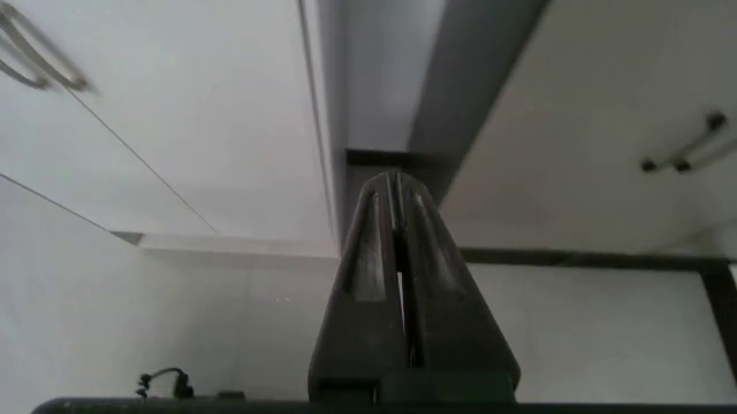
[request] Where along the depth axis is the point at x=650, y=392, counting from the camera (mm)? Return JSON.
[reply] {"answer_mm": 1010}
